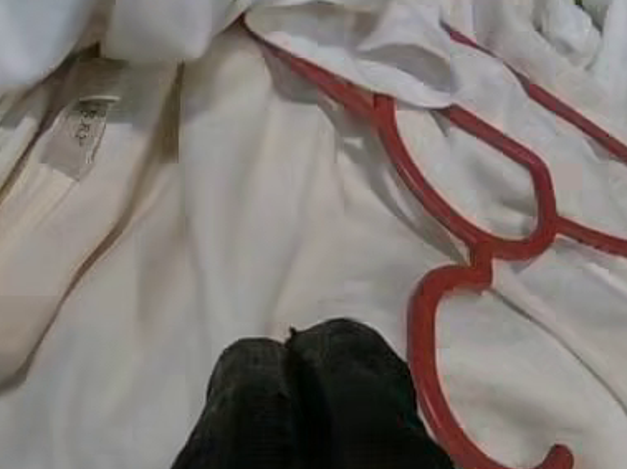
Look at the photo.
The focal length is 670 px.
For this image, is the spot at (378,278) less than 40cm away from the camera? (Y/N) Y.
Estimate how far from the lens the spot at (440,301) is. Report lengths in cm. 19.9cm.
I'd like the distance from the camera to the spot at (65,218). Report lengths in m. 0.163m.
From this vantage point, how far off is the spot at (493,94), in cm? 28.8cm.
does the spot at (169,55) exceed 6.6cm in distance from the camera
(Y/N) Y.
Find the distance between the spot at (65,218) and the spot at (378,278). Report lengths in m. 0.091m.
